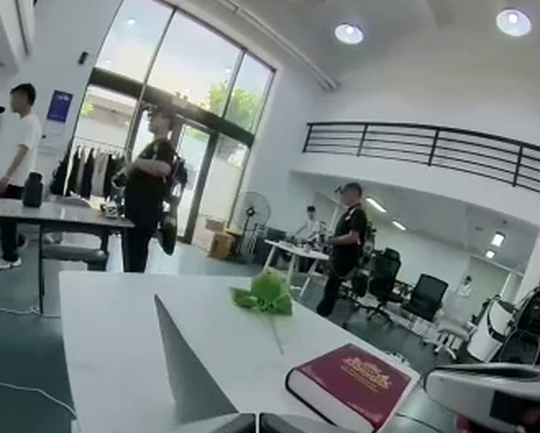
the depth at the spot at (115, 151)? Use metres. -> approximately 3.90 metres
What's the distance to the spot at (417, 94) from the camera position? Use metres. -> approximately 4.95 metres
Distance of the spot at (141, 200) from the lens? Use metres. -> approximately 1.77 metres
How far does the spot at (227, 161) lie from the point of view of this shot? Use metres. -> approximately 5.64 metres
How much distance separates the camera from the spot at (322, 145)? Use metres. -> approximately 6.32 metres
